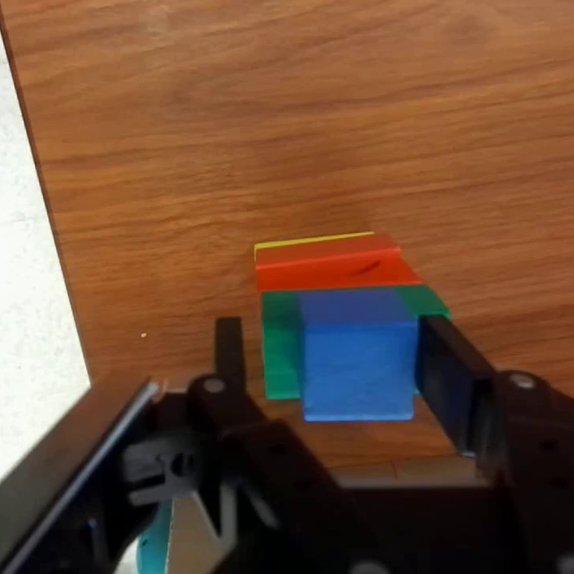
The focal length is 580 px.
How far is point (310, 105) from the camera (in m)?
0.285
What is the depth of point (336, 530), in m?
0.075
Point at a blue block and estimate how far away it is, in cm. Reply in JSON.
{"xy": [360, 325], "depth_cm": 16.5}
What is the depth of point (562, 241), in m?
0.299
